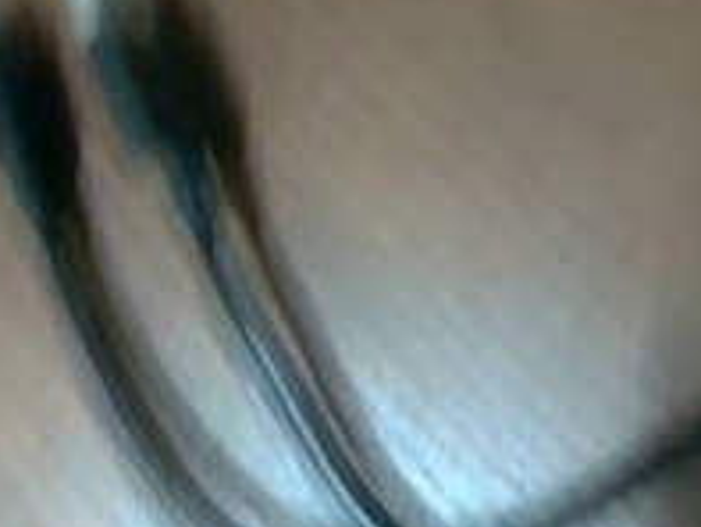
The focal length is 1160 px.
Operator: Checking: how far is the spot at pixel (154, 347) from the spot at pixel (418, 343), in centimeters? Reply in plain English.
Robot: From the spot at pixel (154, 347) to the spot at pixel (418, 343) it is 4 cm.
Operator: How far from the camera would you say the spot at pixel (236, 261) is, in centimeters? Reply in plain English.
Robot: From where the picture was taken, the spot at pixel (236, 261) is about 17 cm away.
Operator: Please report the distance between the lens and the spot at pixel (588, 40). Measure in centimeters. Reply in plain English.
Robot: Relative to the camera, the spot at pixel (588, 40) sits at a depth of 16 cm.
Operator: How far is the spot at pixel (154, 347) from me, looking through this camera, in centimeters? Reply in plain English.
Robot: The camera's distance to the spot at pixel (154, 347) comes out to 18 cm.
